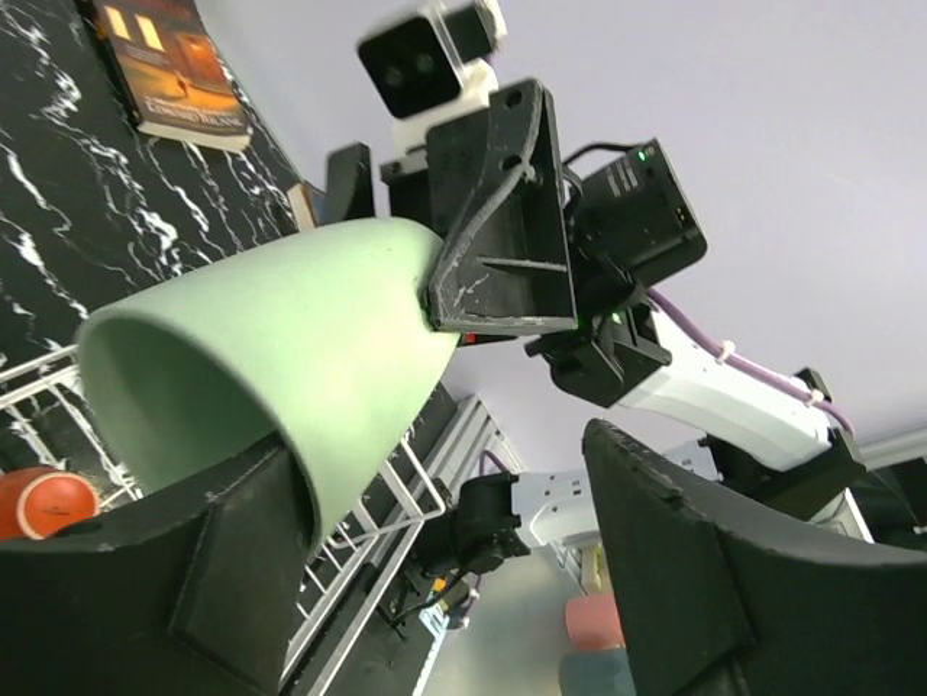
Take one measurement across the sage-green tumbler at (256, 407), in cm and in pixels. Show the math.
Physical size: about 9.9 cm
Endpoints: (121, 459), (452, 334)
Apparent size = sqrt((452 - 121)^2 + (459 - 334)^2) = 354 px
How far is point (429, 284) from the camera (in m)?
0.168
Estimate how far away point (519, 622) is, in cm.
75.6
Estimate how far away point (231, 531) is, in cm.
8.8
